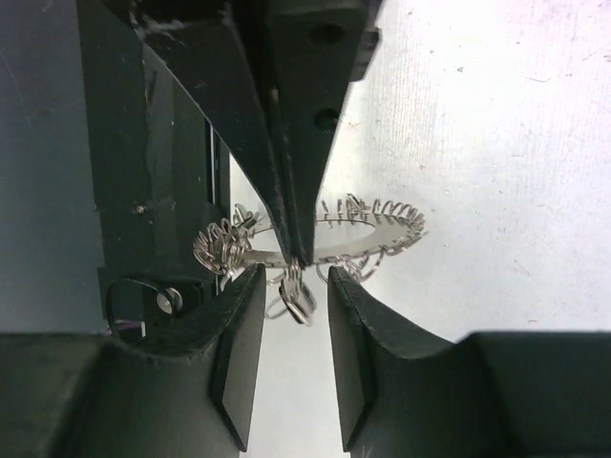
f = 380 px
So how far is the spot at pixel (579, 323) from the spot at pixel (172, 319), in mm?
422
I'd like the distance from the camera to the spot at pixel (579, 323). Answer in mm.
369
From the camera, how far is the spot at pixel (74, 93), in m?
0.399
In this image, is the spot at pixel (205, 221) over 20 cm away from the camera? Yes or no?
yes
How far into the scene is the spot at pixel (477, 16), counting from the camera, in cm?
33.2
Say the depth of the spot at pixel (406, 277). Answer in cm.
38.5
